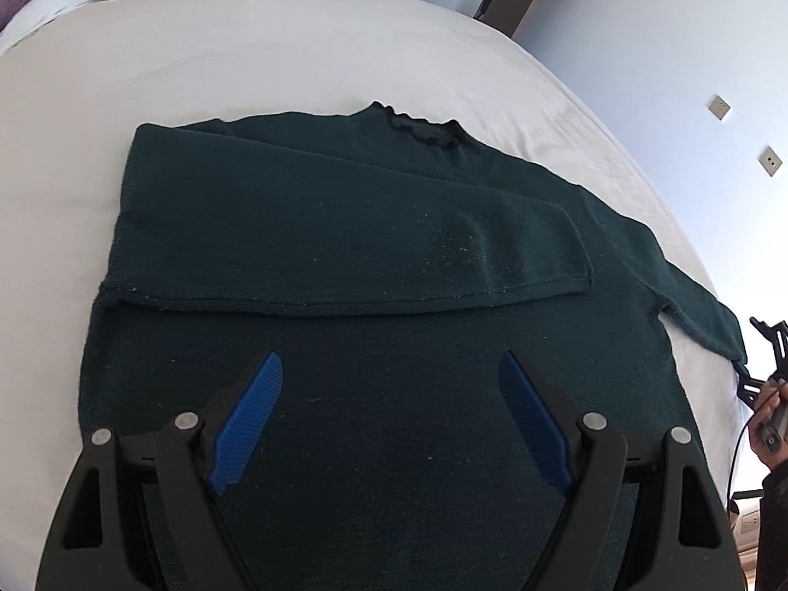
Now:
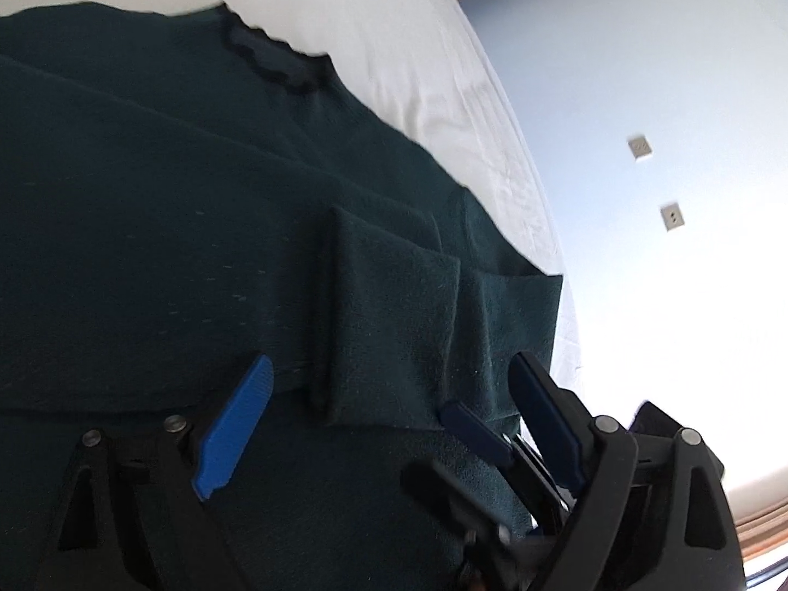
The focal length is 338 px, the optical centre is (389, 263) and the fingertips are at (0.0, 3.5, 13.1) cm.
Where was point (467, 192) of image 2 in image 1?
[581, 188]
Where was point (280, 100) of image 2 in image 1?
[440, 155]
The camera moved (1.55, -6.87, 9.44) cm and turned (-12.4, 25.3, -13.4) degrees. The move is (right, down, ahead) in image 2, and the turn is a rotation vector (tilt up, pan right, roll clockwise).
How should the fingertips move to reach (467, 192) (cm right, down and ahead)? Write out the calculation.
Match in image 1: (581, 188)
Lens distortion: noticeable, but triangulation still works here
Without the rotation = (581, 188) rotated by (12.4, -25.3, 13.4) degrees = (439, 150)
Parallax in y = 150 - 192 = -42 px
Pixels from centre = 150 - 263 = -113 px
Depth = (focal length * move down - pixels from centre * move ahead) / parallax = (338 * (-6.87) - (-113) * 9.44) / (-42) = (-2322.06 - (-1066.72)) / (-42) = -1255.34 / (-42) = 29.9 cm
Right of the camera: about 7.1 cm
Down from the camera: about -6.5 cm
Offset = (right, down, depth) - fingertips = (7.1, -6.5, 29.9) - (0.0, 3.5, 13.1) = (7.1, -10.0, 16.8) cm
Would closing now pinch that exact spot? no
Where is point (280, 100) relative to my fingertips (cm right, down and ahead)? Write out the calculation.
Match in image 1: (440, 155)
Lens distortion: too large to triangulate
Estimated depth: about 17.7 cm
Right of the camera: about -6.5 cm
Down from the camera: about -9.8 cm
Offset = (right, down, depth) - fingertips = (-6.5, -9.8, 17.7) - (0.0, 3.5, 13.1) = (-6.5, -13.3, 4.6) cm
Would closing now pinch that exact spot? no
